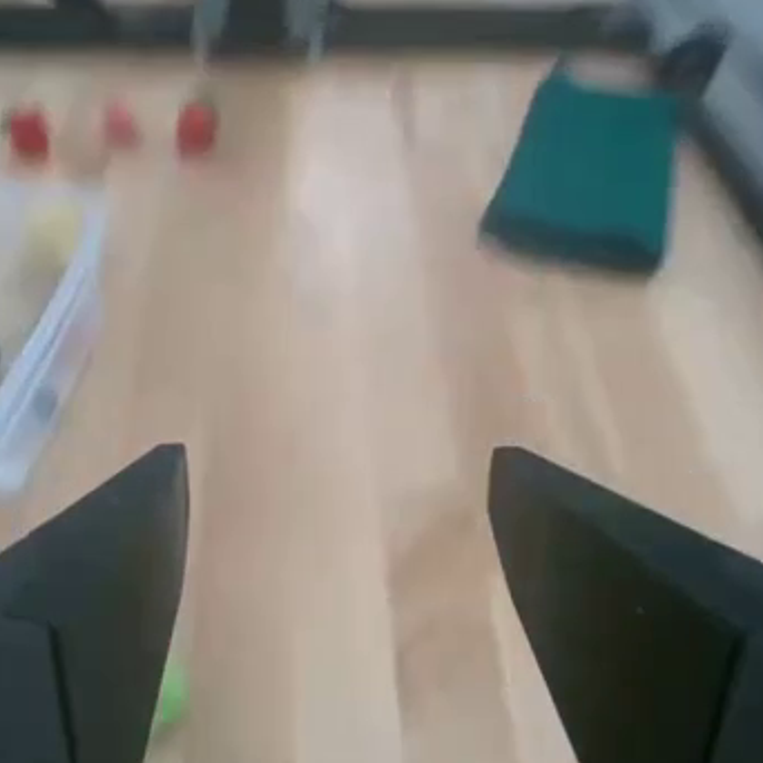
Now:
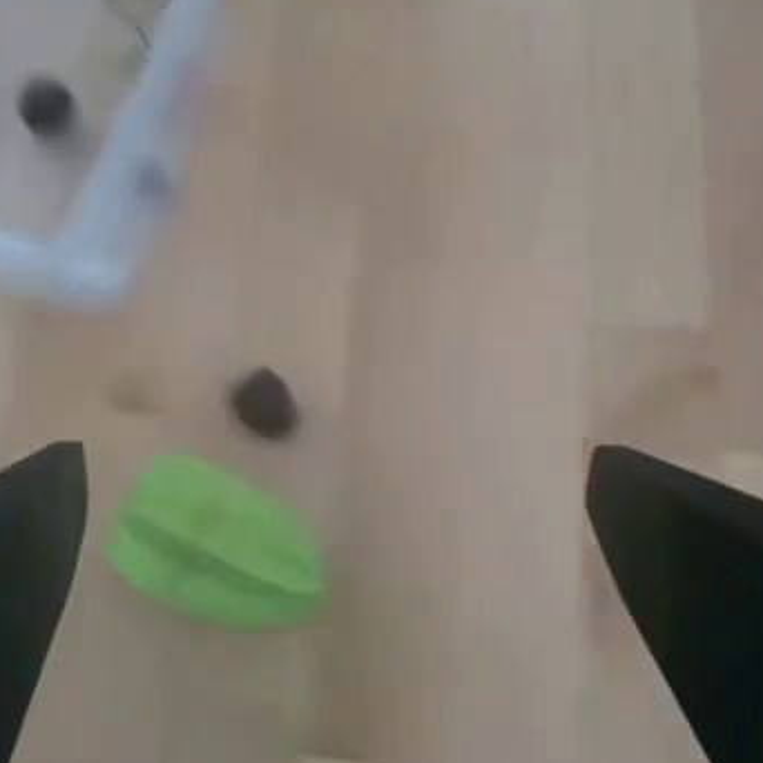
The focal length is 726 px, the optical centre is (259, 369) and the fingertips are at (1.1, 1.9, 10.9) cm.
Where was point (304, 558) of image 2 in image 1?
[177, 695]
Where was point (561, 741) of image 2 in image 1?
out of view
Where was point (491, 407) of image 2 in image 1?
[314, 556]
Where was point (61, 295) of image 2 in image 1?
out of view
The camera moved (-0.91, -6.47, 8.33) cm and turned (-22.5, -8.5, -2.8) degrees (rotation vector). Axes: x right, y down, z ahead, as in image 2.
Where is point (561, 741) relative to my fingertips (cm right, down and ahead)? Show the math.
Same point in image 1: out of view, so can't triangulate
Depth ~ 24.2 cm
Right of the camera ~ 10.2 cm
Down from the camera ~ 12.6 cm
Offset = (right, down, depth) - fingertips = (10.2, 12.6, 24.2) - (1.1, 1.9, 10.9) = (9.1, 10.7, 13.3) cm
Would the fingertips close on that exact spot? no
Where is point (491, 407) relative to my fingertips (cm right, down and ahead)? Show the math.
Same point in image 1: (314, 556)
Lens distortion: small
With the camera's turn undone = (314, 556) rotated by (22.5, 8.5, 2.8) degrees = (421, 272)
Parallax in y = 272 - 407 = -135 px
Pixels from centre = 272 - 369 = -97 px
Depth = (focal length * move down - pixels from centre * move ahead) / parallax = (726 * (-6.47) - (-97) * 8.33) / (-135) = (-4697.22 - (-808.01)) / (-135) = -3889.21 / (-135) = 28.8 cm
Right of the camera = (x - centre x) * depth / focal length = (491 - 259) * 28.8 / 726 = 9.2 cm
Down from the camera = (y - centre y) * depth / focal length = (407 - 369) * 28.8 / 726 = 1.5 cm
Offset = (right, down, depth) - fingertips = (9.2, 1.5, 28.8) - (1.1, 1.9, 10.9) = (8.1, -0.4, 17.9) cm
Would the fingertips close on that exact spot? no
